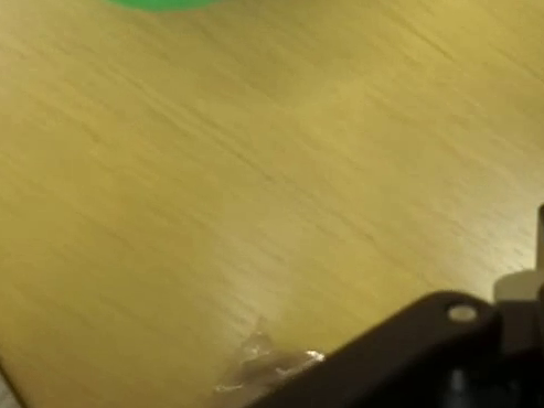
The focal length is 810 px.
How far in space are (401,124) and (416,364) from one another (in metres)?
0.190

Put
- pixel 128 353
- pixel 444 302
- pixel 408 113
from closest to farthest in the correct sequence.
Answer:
pixel 444 302, pixel 408 113, pixel 128 353

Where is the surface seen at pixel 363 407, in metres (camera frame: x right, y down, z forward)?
(0.011, 0.024, 0.099)

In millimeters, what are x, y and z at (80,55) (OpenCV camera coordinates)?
(-67, -54, 308)

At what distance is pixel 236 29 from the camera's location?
11.40 inches

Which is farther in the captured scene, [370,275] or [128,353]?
[128,353]

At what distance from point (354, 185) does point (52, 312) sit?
0.136 meters

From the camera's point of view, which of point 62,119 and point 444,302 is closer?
point 444,302

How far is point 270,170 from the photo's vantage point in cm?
30.7

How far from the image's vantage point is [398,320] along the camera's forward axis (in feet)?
0.385

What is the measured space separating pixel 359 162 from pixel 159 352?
0.117m

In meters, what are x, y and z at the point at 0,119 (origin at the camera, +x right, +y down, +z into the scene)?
(-0.098, -0.032, 0.325)

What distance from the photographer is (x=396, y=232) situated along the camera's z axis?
304mm

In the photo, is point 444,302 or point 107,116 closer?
point 444,302

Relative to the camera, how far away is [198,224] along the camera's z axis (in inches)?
12.69

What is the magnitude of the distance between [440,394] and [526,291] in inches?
1.63

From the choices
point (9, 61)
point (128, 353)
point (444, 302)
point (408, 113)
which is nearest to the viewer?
point (444, 302)

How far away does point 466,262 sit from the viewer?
30.1 centimetres

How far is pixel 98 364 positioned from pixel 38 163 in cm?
8.7

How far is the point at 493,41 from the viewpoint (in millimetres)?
268

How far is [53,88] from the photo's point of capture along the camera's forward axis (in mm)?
316

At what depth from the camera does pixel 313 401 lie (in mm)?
100

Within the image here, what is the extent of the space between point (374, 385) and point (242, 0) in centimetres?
20.7
